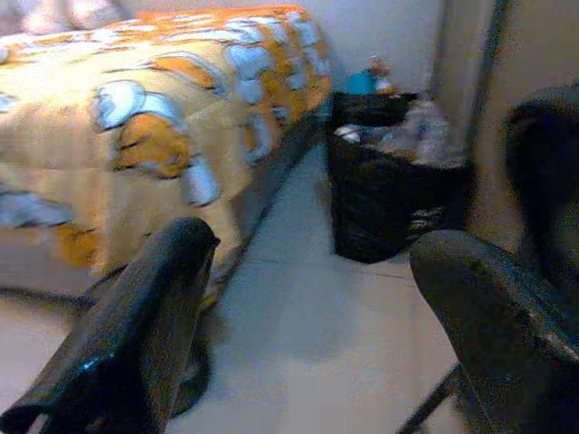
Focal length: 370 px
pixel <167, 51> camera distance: 0.891 meters
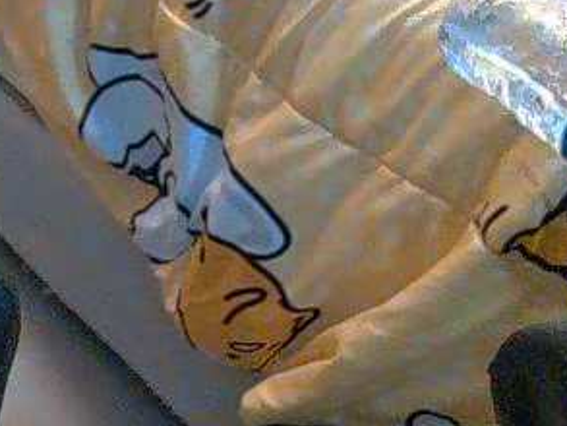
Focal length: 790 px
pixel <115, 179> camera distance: 0.723 meters
